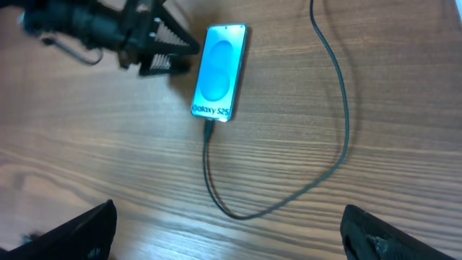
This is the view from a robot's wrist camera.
- What's the along-axis gap between the gripper tips and the phone near (212,105)? Roughly is fine. Write numbers in words.
- twenty-six centimetres
- Is the phone near (212,105) located on the left relative to the gripper in this image? Reply YES or NO.
- YES
